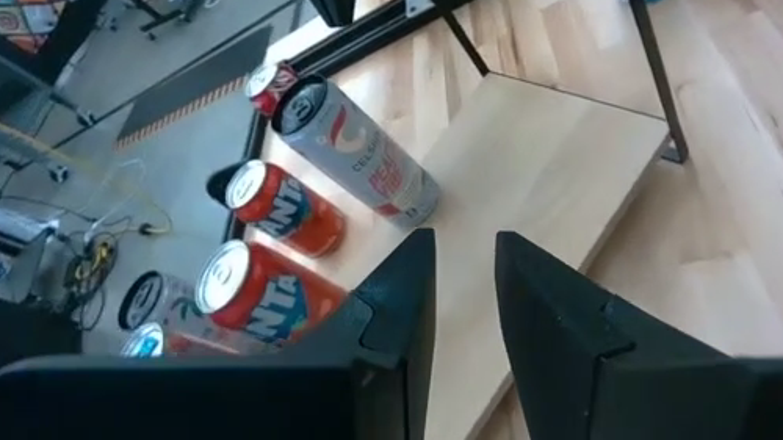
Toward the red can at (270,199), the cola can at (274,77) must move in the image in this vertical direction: down.
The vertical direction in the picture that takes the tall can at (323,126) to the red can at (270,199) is down.
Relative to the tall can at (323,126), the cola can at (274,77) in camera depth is farther.
